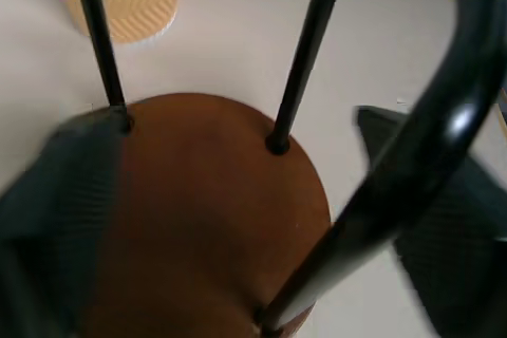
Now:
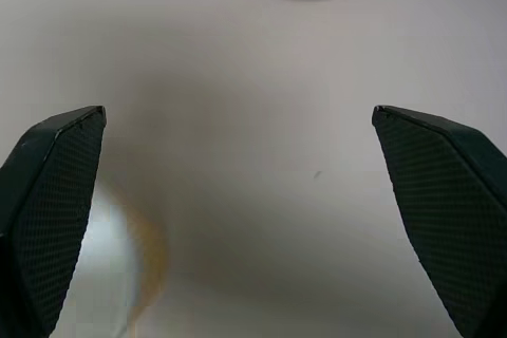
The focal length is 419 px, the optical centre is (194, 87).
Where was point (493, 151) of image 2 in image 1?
on the gripper
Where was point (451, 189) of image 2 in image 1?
on the gripper
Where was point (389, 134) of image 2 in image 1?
on the gripper
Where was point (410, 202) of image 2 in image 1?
on the gripper
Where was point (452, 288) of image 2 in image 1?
on the gripper
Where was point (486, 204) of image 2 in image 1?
on the gripper
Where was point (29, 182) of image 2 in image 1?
on the gripper
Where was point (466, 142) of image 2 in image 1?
on the gripper
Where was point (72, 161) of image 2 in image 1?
on the gripper
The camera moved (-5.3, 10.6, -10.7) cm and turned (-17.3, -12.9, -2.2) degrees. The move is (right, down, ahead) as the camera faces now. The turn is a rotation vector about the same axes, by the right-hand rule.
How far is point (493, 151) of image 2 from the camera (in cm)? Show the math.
Match in image 1: it moves with the camera, so can't triangulate
Depth: about 7.0 cm
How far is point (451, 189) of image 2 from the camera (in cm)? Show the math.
Match in image 1: it moves with the camera, so can't triangulate
Depth: about 7.1 cm
